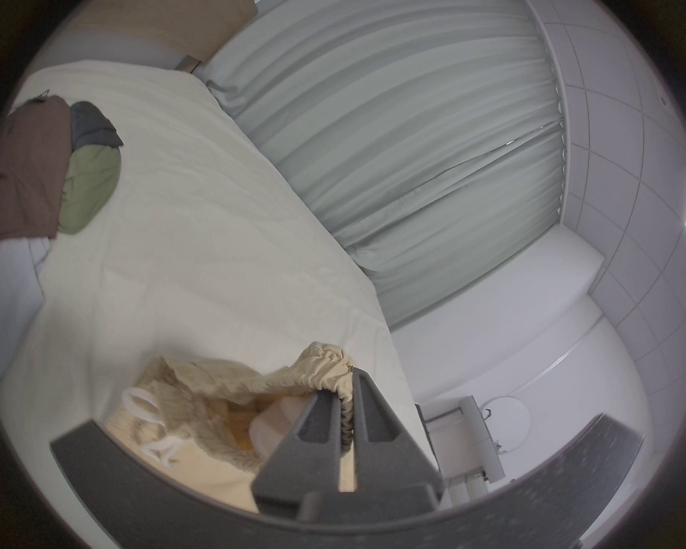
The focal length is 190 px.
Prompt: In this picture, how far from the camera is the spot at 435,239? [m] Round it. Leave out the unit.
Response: 1.41

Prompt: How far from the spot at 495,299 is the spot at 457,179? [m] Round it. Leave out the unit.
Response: 1.34

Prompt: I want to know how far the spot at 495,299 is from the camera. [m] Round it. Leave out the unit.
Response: 1.61

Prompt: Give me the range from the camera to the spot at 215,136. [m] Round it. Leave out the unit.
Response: 0.49

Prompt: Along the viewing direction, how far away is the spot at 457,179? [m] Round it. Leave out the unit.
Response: 1.06

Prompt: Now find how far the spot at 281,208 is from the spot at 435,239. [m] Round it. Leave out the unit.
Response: 1.22

